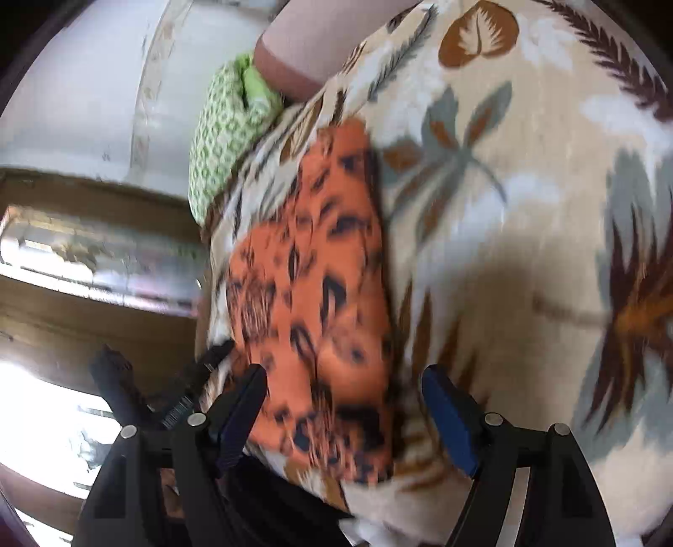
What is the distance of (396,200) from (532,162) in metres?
0.10

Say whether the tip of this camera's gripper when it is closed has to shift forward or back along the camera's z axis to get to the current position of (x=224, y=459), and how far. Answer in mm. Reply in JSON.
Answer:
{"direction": "back", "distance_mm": 68}

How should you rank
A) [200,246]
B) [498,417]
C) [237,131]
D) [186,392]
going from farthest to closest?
[200,246] > [237,131] > [186,392] > [498,417]

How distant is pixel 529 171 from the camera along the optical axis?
9.8 centimetres

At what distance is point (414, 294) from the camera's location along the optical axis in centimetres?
14.7

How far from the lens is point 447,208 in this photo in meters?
0.14

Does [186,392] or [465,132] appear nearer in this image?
[465,132]

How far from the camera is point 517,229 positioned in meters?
0.10

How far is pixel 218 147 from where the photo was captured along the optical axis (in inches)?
20.70

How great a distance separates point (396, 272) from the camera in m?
0.16

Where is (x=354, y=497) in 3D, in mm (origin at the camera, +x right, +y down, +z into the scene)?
(10, 146, 146)

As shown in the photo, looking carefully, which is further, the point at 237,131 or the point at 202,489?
the point at 237,131

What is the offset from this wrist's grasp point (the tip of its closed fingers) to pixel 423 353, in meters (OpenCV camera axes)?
(0.044, -0.006, 0.003)

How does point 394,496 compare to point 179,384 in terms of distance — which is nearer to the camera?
point 394,496

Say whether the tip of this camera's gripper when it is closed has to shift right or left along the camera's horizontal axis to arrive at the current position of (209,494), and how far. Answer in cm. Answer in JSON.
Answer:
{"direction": "left", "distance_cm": 3.1}

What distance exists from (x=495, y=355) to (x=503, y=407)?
0.03m

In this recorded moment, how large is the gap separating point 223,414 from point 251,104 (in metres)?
0.63

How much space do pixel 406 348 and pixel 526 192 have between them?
0.11 m

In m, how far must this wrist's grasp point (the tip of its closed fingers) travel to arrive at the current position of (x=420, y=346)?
0.04

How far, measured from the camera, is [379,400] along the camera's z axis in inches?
4.92

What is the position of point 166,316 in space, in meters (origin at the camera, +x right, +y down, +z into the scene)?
(-0.761, 0.086, 0.938)

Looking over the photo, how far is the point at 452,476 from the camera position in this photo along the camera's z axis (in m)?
0.10

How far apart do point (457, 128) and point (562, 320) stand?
14.6 centimetres

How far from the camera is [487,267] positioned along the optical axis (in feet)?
0.37

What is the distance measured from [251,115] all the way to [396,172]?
0.48 meters

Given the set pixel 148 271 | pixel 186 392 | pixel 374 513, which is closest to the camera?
pixel 374 513

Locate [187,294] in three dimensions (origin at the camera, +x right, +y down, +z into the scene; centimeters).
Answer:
(-70.3, -0.9, 103.8)
